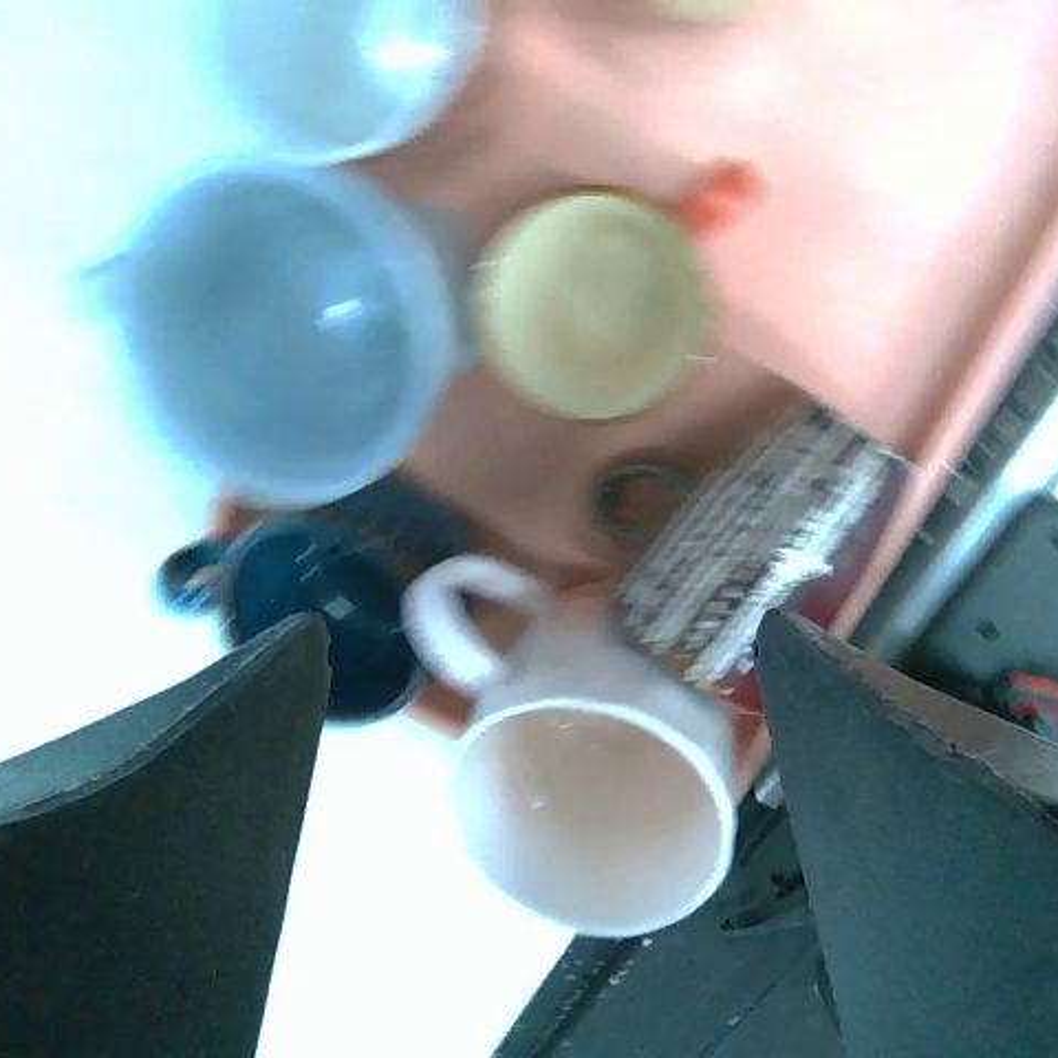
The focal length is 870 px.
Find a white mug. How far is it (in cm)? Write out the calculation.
Position in the image: (594, 772)
Edge pixels: (545, 588), (639, 932)
Apparent size = √((639 − 545)² + (932 − 588)²) = 357 px
Real size ≈ 11.5 cm
Depth = focal length × real size / apparent size = 870 × 11.5 / 357 = 28.0 cm
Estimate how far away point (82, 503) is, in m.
0.376
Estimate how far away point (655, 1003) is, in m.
0.419
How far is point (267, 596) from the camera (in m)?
0.300
